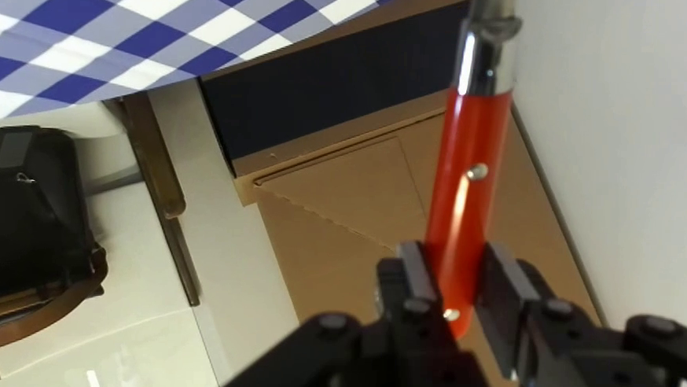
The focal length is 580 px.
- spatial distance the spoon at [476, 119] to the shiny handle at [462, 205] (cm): 2
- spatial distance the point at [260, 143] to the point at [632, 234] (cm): 63
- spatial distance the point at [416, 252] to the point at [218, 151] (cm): 121
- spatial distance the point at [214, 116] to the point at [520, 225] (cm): 59
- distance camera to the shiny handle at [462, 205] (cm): 14
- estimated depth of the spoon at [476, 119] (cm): 13
